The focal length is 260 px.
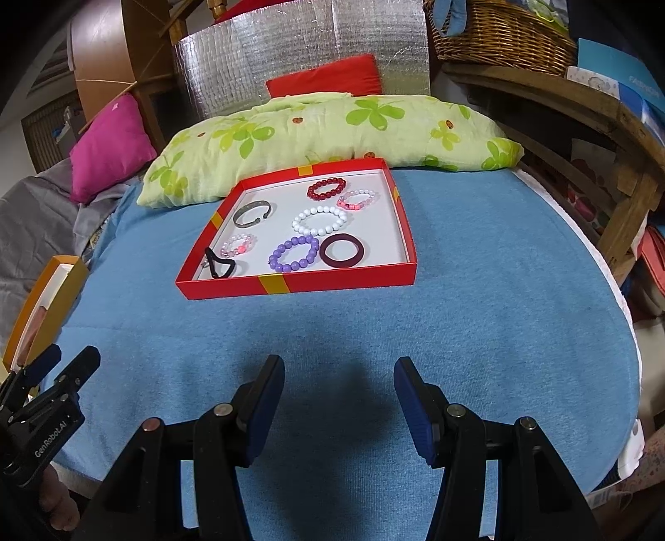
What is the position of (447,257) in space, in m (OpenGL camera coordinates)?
(0.122, 0.040, -0.263)

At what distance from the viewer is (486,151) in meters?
0.37

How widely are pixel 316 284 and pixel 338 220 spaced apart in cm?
10.6

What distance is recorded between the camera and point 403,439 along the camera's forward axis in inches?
6.20

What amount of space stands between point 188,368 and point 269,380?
176 millimetres

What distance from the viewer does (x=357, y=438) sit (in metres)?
0.16

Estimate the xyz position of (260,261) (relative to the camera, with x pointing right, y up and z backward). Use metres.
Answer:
(-0.091, 0.038, -0.292)

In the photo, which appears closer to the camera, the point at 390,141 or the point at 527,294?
the point at 527,294

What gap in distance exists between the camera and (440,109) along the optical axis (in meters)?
0.36

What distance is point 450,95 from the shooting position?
0.72 meters

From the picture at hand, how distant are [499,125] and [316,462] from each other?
3.793 ft

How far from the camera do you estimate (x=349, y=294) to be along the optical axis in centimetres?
24.6

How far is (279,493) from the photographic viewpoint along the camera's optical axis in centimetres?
14.2

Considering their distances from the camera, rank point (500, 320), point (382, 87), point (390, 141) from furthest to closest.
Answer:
1. point (382, 87)
2. point (390, 141)
3. point (500, 320)

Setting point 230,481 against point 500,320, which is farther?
point 500,320

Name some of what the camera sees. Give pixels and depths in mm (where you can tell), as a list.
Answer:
- white bead bracelet (318, 219)
- red bead bracelet (327, 188)
- small pink bead bracelet (238, 245)
- black hair tie (218, 266)
- green floral pillow (323, 125): 366 mm
- grey metal cuff (253, 214): 372 mm

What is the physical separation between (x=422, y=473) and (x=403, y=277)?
0.561 feet

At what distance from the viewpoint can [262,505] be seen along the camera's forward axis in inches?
5.35
